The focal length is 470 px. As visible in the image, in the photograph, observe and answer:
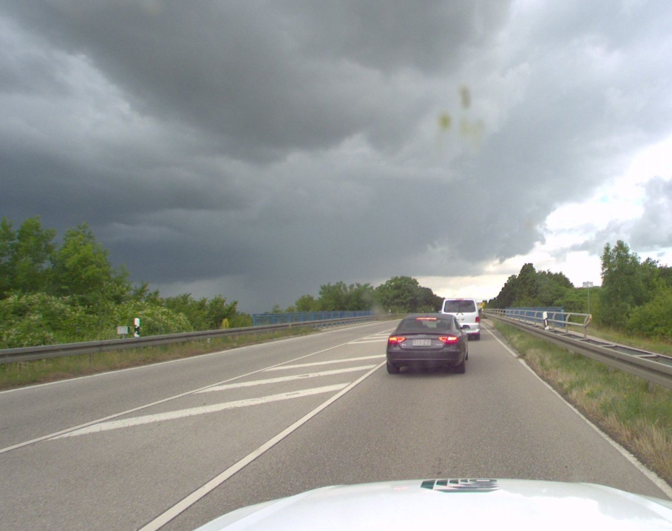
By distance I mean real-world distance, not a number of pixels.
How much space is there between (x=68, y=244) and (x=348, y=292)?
40.1m

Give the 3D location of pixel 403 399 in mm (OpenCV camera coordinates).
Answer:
(1154, 2217, 7638)

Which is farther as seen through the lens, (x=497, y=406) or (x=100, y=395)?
(x=100, y=395)

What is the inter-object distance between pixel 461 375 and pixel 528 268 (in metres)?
56.8

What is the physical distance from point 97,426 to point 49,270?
1707 centimetres

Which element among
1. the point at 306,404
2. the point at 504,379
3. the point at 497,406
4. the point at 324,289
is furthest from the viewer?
the point at 324,289

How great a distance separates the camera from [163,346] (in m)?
16.9

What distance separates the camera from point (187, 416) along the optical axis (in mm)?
7410

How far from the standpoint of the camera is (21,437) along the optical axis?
668 centimetres

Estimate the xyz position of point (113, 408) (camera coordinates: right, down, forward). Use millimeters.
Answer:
(-3344, 2270, 8313)

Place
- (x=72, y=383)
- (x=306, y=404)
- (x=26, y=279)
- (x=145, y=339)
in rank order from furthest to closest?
(x=26, y=279)
(x=145, y=339)
(x=72, y=383)
(x=306, y=404)

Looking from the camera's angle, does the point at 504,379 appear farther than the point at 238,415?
Yes

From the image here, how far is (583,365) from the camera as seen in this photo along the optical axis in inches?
337

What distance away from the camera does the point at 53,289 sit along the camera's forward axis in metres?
21.0

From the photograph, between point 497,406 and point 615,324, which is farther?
point 615,324

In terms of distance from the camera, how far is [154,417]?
744cm

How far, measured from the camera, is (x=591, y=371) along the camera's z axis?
7689 millimetres

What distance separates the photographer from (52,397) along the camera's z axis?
980 centimetres

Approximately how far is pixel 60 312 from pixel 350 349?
33.3 feet

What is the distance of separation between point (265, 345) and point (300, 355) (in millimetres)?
6063

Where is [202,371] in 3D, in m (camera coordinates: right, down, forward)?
(-3.20, 2.70, 12.94)

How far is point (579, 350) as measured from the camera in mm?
9041

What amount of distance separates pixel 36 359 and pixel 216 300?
15.9 meters
